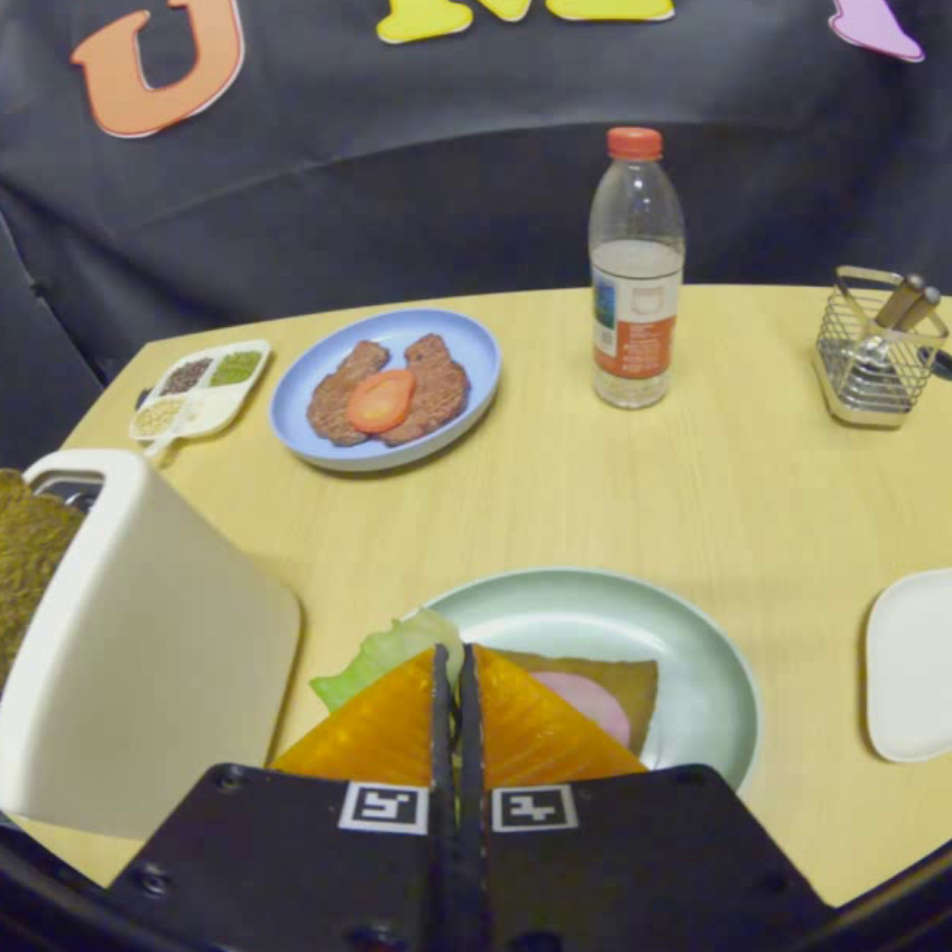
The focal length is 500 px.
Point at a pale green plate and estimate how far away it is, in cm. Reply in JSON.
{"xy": [588, 614], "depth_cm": 23.8}
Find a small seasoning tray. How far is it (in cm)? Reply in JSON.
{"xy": [200, 391], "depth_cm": 47.3}
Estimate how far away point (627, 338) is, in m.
0.324
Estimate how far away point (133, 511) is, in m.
0.156
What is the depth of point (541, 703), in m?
0.103
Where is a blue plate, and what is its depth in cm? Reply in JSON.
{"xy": [401, 326], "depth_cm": 48.6}
